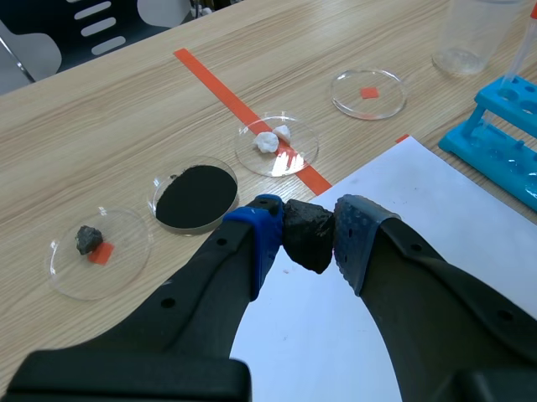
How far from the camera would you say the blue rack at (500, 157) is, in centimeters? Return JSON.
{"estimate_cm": 33}

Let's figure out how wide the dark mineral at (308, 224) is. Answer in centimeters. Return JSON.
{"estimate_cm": 2}

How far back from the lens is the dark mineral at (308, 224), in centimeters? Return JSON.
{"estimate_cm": 14}

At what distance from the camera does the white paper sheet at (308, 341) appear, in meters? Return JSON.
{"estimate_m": 0.25}

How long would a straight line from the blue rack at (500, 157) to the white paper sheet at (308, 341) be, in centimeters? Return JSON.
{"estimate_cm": 26}

